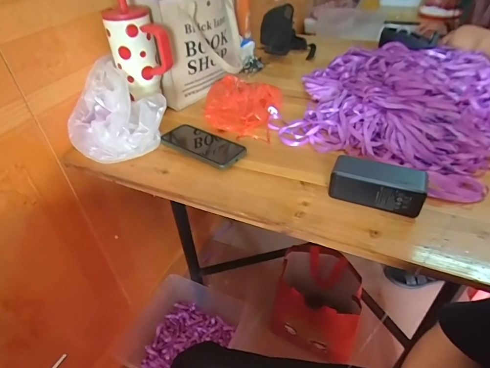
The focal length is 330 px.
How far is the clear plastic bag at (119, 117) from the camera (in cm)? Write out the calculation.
Opposite edges: (111, 55), (72, 144)
Real size ≈ 18.4 cm
Size in pixels = √((111 - 72)² + (144 - 55)²) = 97 px
Distance = focal length × real size / size in pixels = 330 × 18.4 / 97 = 62.6 cm
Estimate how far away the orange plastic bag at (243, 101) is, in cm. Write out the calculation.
Opposite edges: (209, 91), (278, 109)
Real size ≈ 15.7 cm
Size in pixels = √((278 - 209)² + (109 - 91)²) = 71 px
Distance = focal length × real size / size in pixels = 330 × 15.7 / 71 = 73.0 cm
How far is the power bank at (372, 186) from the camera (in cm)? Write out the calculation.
Opposite edges: (331, 172), (426, 197)
Real size ≈ 14.4 cm
Size in pixels = √((426 - 331)² + (197 - 172)²) = 98 px
Distance = focal length × real size / size in pixels = 330 × 14.4 / 98 = 48.5 cm
